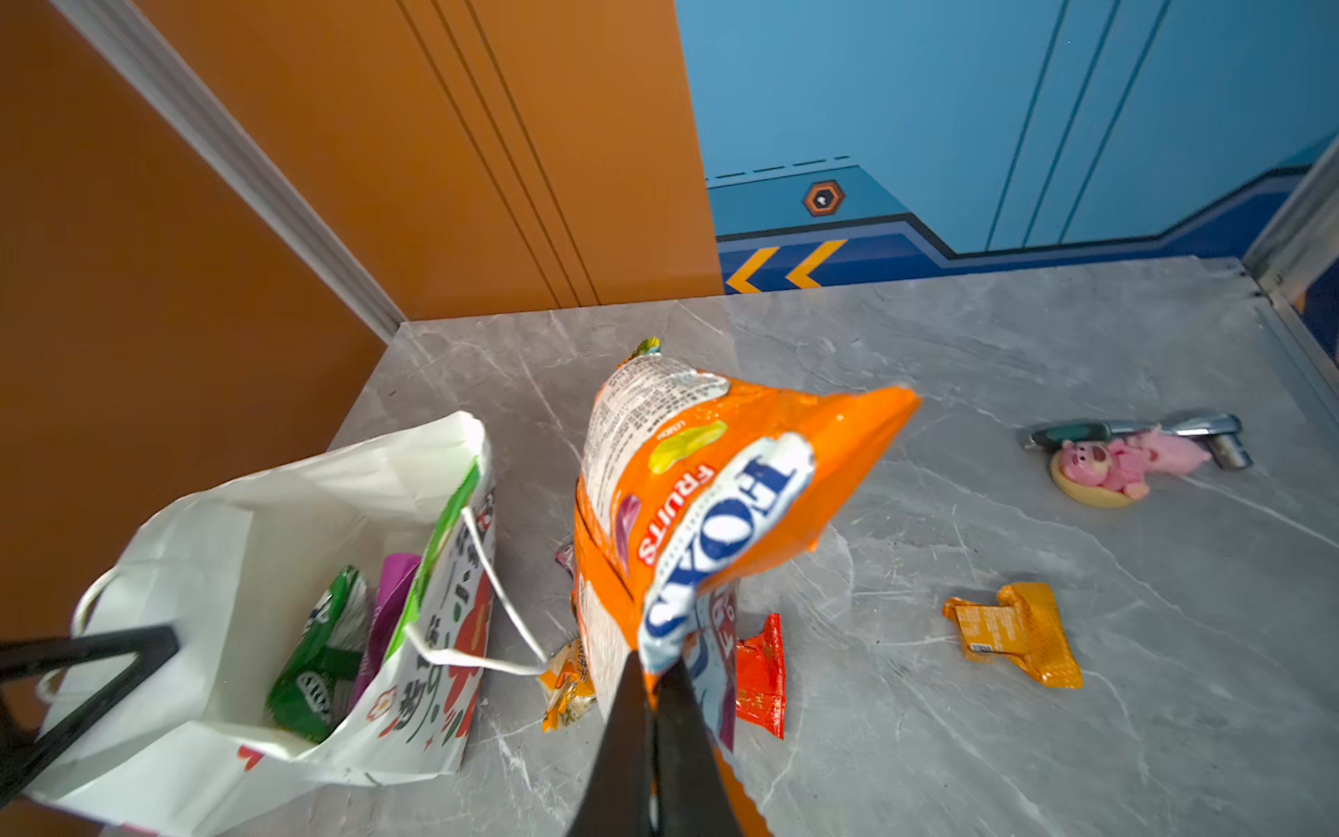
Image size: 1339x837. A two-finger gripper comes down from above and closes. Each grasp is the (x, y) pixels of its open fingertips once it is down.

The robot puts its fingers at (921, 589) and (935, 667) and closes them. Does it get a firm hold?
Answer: No

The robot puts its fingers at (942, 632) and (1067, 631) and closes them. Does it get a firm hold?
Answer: Yes

